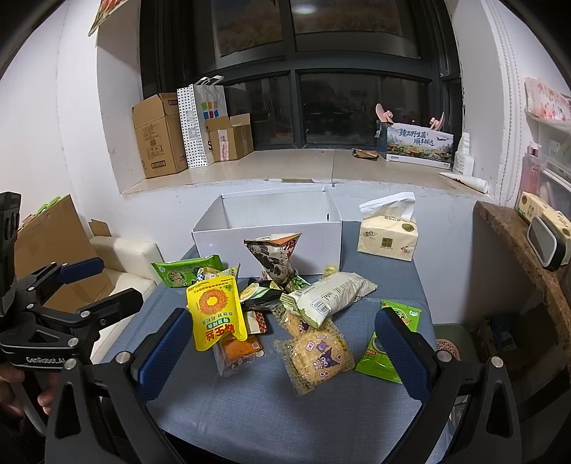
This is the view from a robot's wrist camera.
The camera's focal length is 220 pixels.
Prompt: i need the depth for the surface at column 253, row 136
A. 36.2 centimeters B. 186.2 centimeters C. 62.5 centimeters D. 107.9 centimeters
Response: D

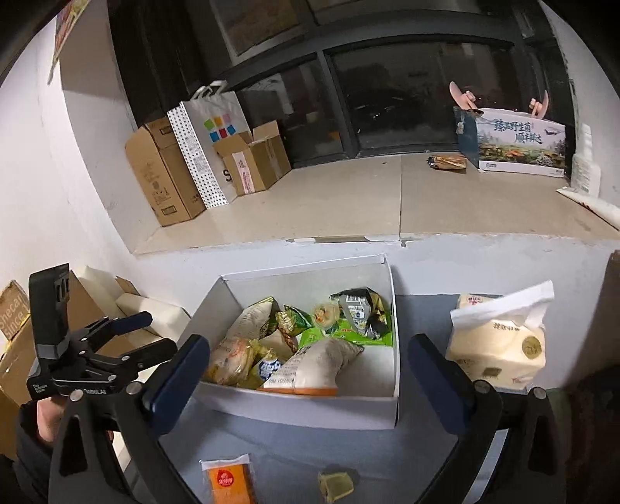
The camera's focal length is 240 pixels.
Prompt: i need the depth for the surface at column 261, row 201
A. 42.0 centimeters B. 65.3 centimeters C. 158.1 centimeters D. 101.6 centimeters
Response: B

